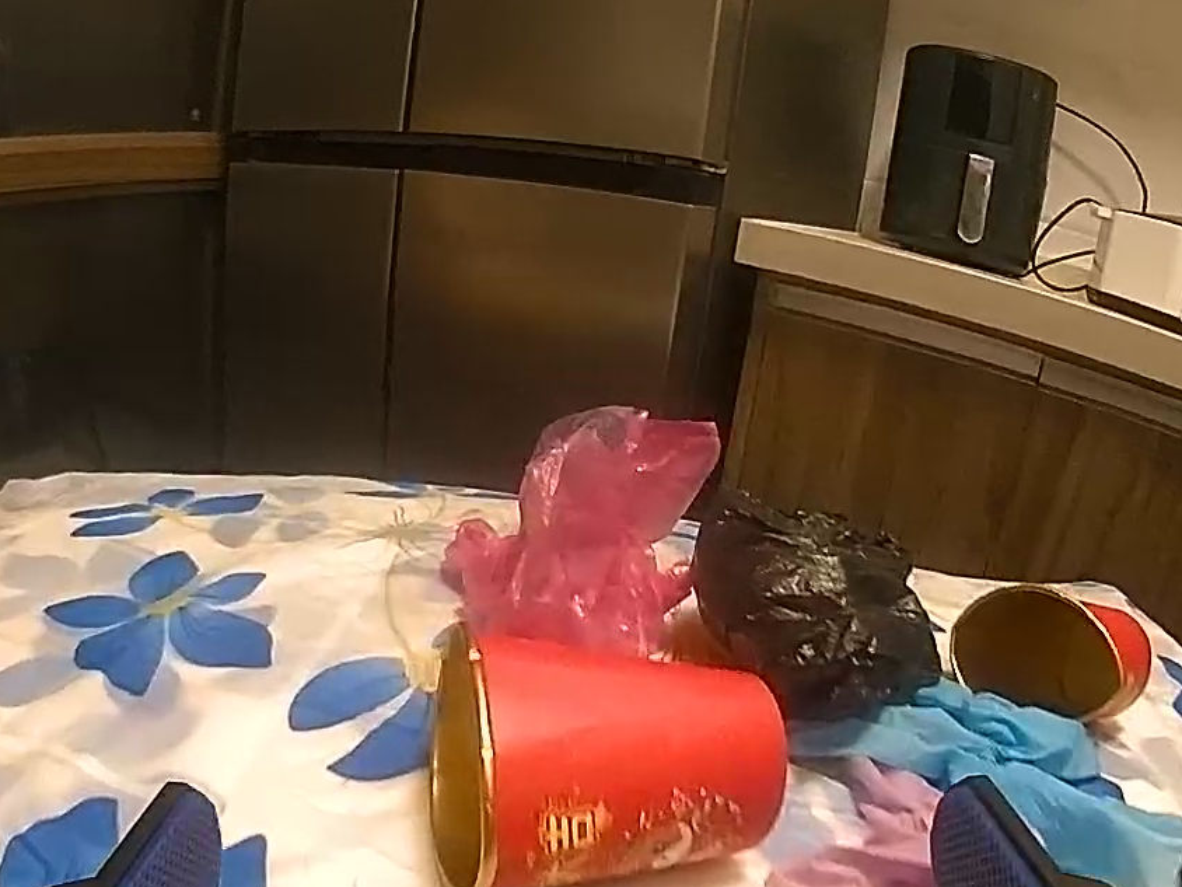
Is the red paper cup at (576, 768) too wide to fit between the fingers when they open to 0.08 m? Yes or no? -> no
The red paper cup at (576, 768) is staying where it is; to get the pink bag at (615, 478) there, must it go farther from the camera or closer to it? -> closer
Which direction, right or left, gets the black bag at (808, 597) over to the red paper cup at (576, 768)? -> left
